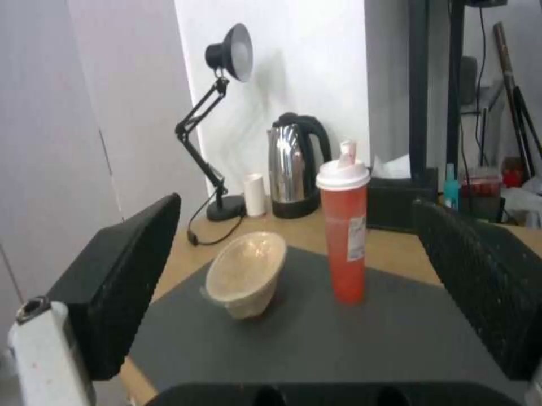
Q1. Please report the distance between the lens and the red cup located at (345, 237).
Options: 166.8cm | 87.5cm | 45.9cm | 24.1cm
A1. 45.9cm

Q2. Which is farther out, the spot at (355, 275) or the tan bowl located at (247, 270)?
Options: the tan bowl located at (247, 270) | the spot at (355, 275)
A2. the tan bowl located at (247, 270)

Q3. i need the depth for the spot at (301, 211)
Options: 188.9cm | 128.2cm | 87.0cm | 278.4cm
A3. 87.0cm

